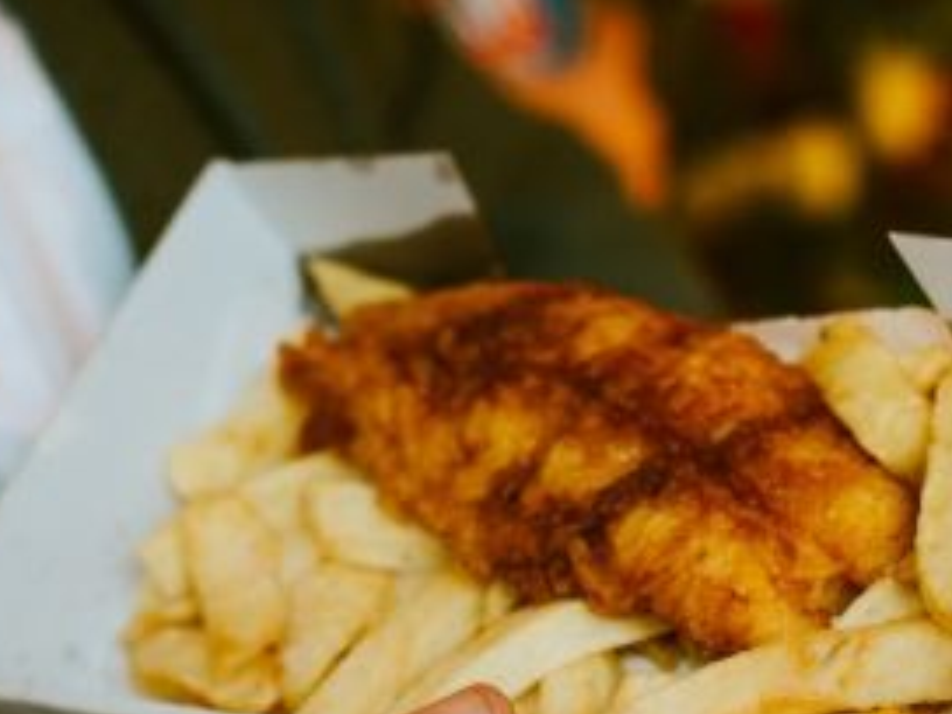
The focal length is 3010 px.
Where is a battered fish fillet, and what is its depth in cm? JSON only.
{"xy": [610, 456], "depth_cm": 65.4}
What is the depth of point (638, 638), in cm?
64.2
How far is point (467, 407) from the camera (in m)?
0.686
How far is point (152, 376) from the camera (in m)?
0.767
